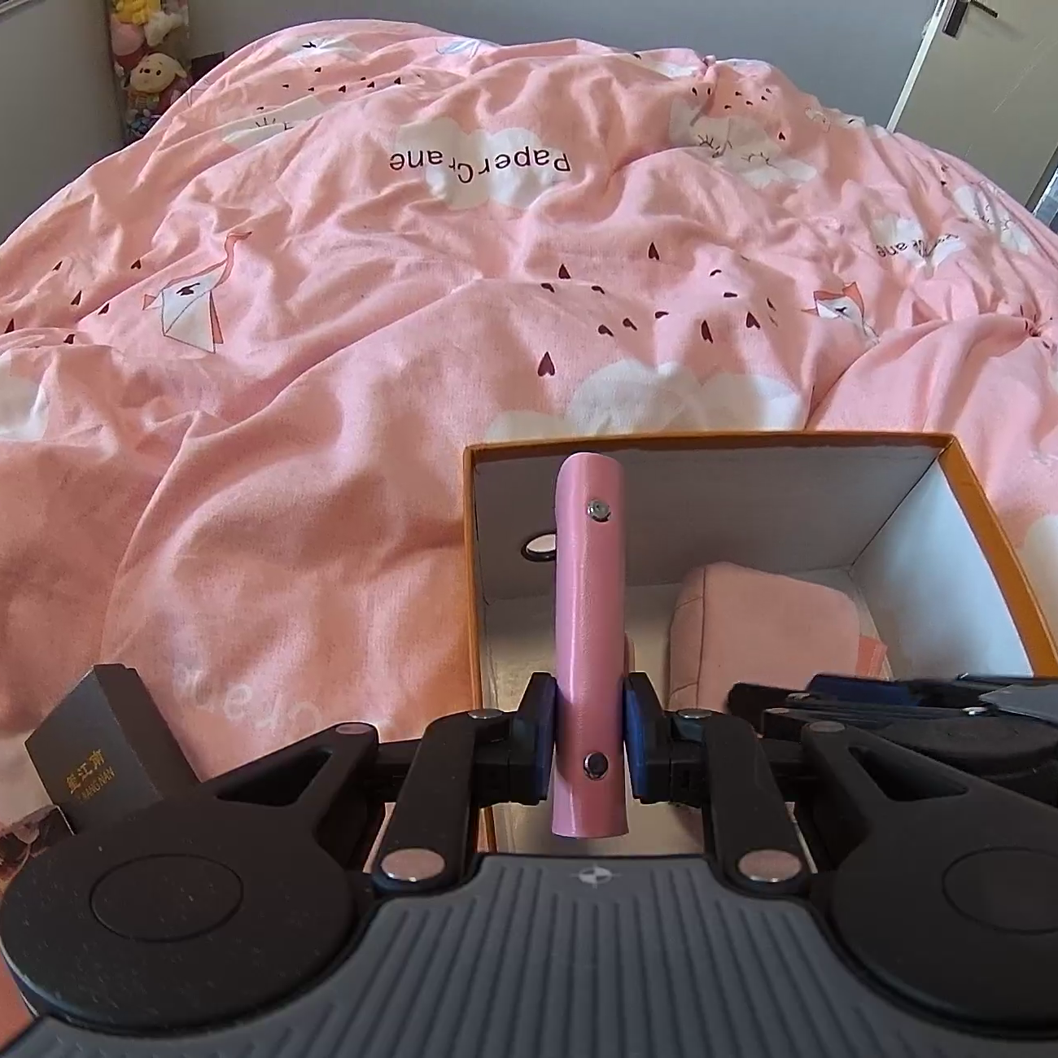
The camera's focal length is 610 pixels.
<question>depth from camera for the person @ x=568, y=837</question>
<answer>I can't find the person in this picture.</answer>
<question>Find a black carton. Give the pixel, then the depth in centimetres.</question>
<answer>x=100, y=749, 17.6 centimetres</answer>
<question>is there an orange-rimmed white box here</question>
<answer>yes</answer>
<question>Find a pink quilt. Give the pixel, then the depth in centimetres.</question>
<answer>x=426, y=324, 31.2 centimetres</answer>
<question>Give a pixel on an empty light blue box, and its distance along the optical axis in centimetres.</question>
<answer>The camera can't see the empty light blue box from here.</answer>
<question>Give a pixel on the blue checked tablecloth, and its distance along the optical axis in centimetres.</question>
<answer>This image doesn't seem to have a blue checked tablecloth in it.</answer>
